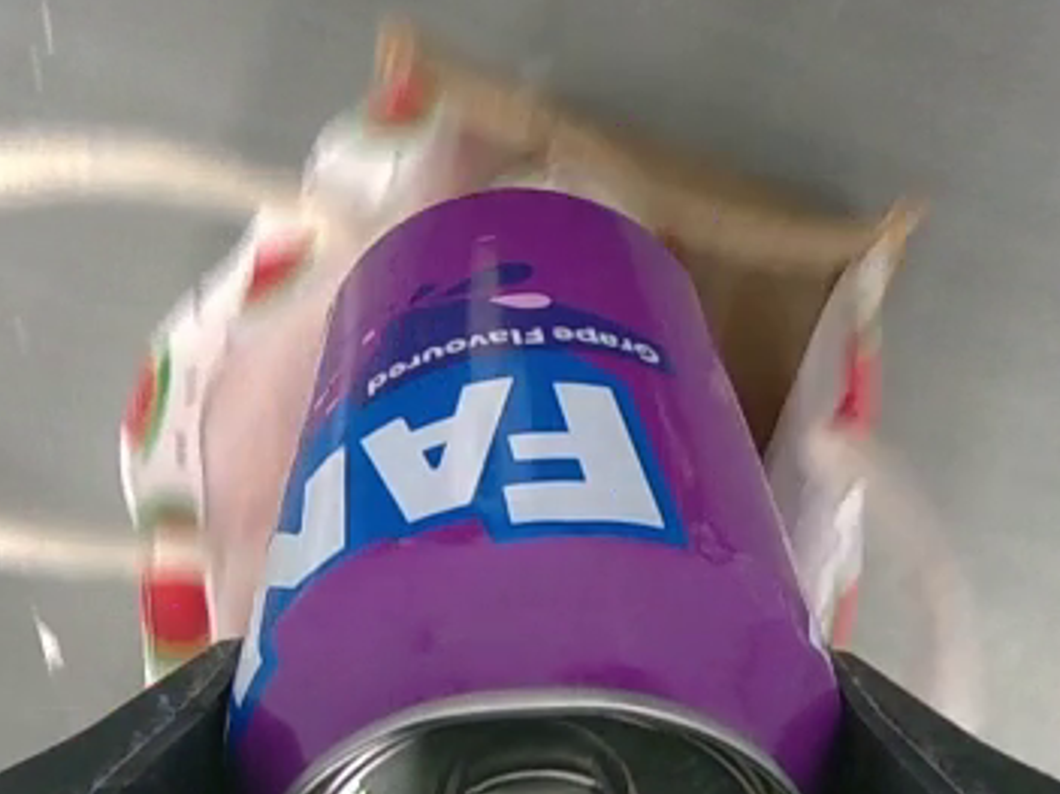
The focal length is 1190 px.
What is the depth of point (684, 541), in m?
0.114
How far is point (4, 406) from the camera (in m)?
0.476
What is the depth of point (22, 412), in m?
0.474
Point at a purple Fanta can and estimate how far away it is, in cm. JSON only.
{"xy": [539, 686], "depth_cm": 10.0}
